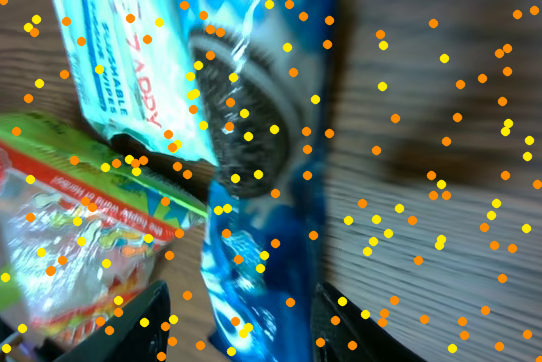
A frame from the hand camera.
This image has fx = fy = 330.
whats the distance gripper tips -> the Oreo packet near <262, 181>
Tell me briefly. approx 0.04 metres
